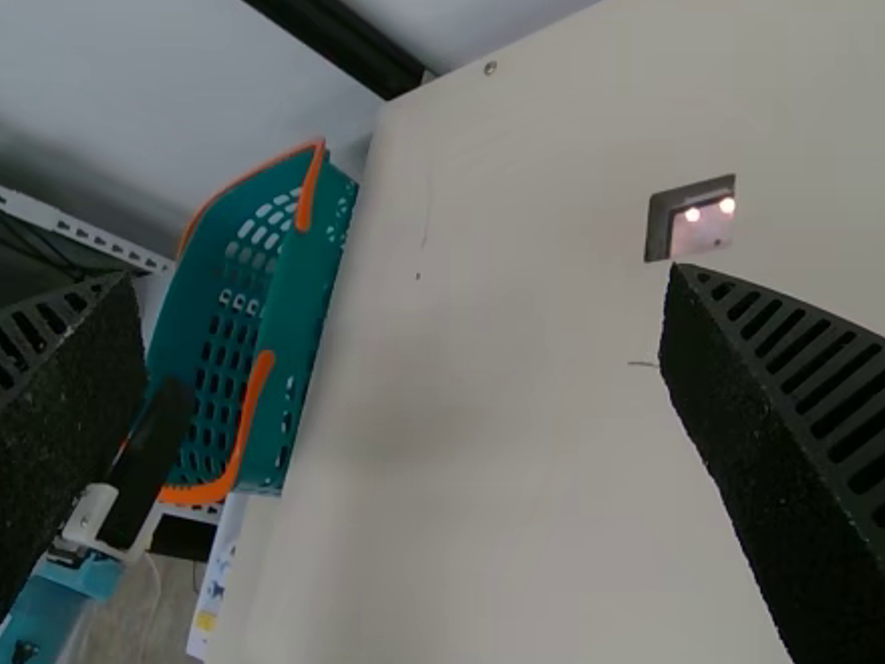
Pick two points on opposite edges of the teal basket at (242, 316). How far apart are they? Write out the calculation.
True span ≈ 38.7 cm
Edges: (193, 506), (282, 155)
Span in the image = √((282 − 193)² + (506 − 155)²) = 362 px
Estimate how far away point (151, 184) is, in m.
1.288
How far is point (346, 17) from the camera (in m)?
0.772
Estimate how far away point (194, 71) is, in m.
0.952
